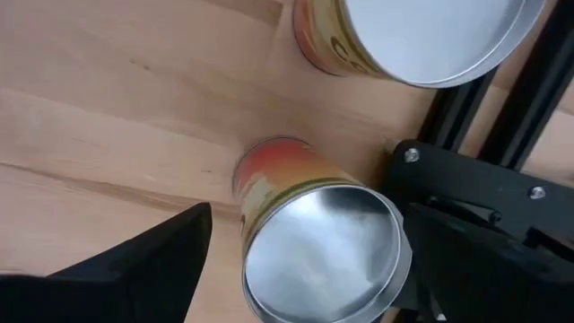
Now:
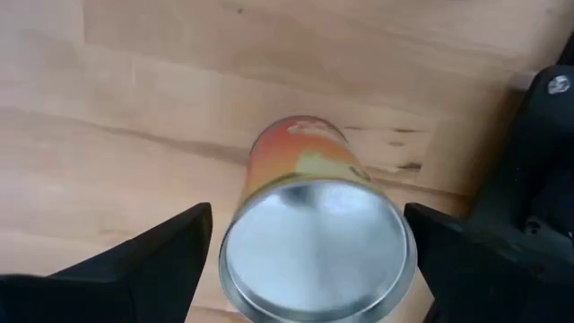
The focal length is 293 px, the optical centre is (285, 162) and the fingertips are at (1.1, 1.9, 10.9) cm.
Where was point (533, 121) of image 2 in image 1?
[397, 181]
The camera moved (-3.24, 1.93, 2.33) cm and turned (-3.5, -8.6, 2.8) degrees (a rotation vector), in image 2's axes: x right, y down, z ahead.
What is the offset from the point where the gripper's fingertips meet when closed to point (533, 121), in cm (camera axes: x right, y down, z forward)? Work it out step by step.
Match in image 1: (397, 181)
Lens distortion: small
With the camera's turn undone = (397, 181) rotated by (3.5, 8.6, -2.8) degrees = (451, 157)
Parallax in x = 451 − 533 = -82 px
Pixels from centre = 451 − 285 = 166 px
Depth = (focal length × move right − pixels from centre × move ahead) ÷ parallax = (293 × (-3.24) − 166 × 2.33) ÷ (-82) = (-949.32 − 386.78) ÷ (-82) = -1336.1 ÷ (-82) = 16.3 cm
Right of the camera ≈ 14.0 cm
Down from the camera ≈ -2.3 cm
Offset = (right, down, depth) − fingertips = (14.0, -2.3, 16.3) − (1.1, 1.9, 10.9) = (12.9, -4.2, 5.4) cm
Between the fingers? no
